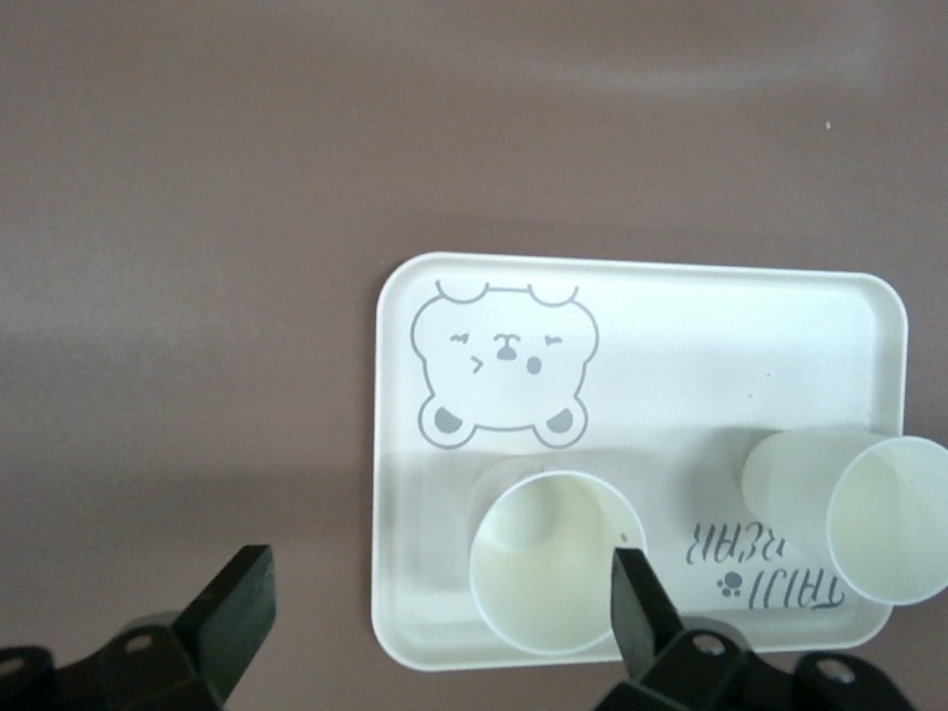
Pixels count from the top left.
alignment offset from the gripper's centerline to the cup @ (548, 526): right: 49 mm and down: 42 mm
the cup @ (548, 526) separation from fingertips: 164 mm
